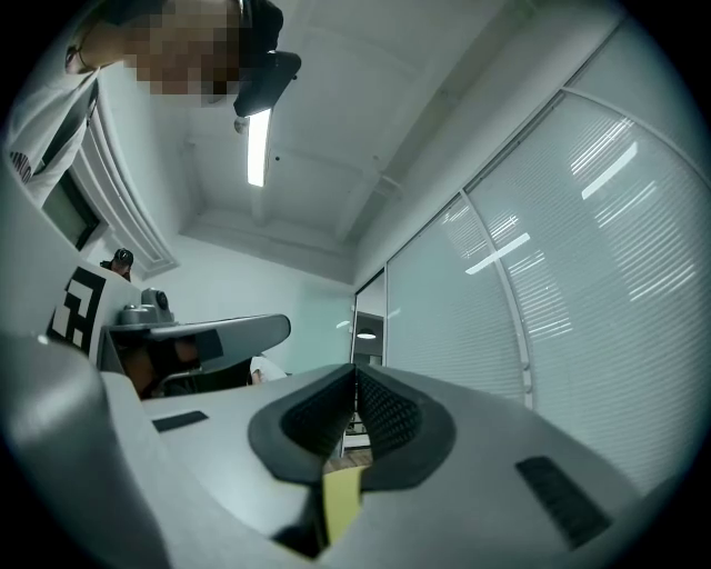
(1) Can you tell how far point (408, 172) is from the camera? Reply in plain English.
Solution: The distance between the lens and point (408, 172) is 177 cm.
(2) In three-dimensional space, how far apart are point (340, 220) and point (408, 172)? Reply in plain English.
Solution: Measured in 3D, the distance from point (340, 220) to point (408, 172) is 115 cm.
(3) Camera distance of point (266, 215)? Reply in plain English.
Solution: The distance from the camera to point (266, 215) is 222 cm.
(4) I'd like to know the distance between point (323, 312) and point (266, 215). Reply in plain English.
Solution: Going straight from point (323, 312) to point (266, 215) covers 169 cm.
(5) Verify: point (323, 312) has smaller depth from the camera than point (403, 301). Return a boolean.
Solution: False
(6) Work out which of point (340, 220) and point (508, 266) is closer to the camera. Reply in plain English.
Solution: Between point (508, 266) and point (340, 220), the nearer to the camera turns out to be point (508, 266).
